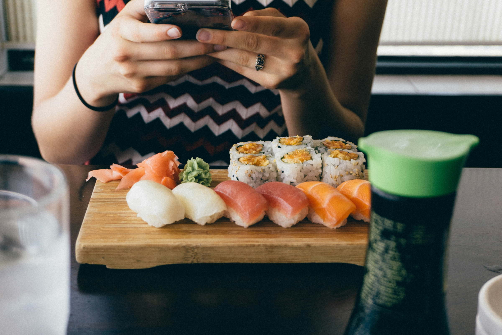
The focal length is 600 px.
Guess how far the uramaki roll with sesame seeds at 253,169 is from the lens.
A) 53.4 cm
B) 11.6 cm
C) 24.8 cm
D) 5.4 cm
A) 53.4 cm
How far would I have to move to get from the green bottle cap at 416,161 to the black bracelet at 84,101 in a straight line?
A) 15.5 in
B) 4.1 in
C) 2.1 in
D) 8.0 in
A) 15.5 in
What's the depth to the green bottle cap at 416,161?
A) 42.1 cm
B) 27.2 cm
B) 27.2 cm
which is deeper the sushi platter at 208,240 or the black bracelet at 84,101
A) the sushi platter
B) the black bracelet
B) the black bracelet
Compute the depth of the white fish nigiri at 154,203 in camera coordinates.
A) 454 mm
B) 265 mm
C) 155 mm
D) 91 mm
A) 454 mm
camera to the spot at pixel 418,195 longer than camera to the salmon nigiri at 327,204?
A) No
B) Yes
A) No
